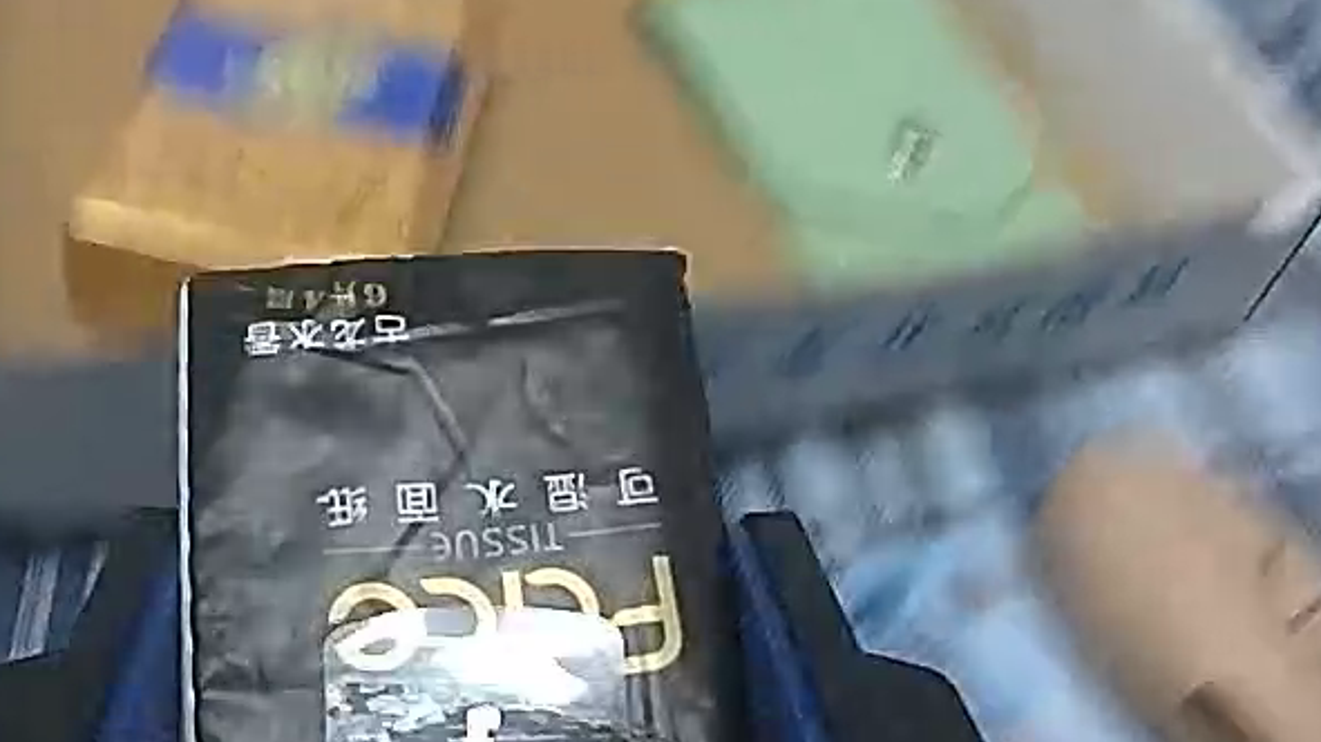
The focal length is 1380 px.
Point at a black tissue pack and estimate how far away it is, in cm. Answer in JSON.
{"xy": [468, 734], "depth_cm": 10.2}
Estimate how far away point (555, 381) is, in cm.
11.7
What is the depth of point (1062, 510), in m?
0.163
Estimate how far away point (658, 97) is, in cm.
27.0
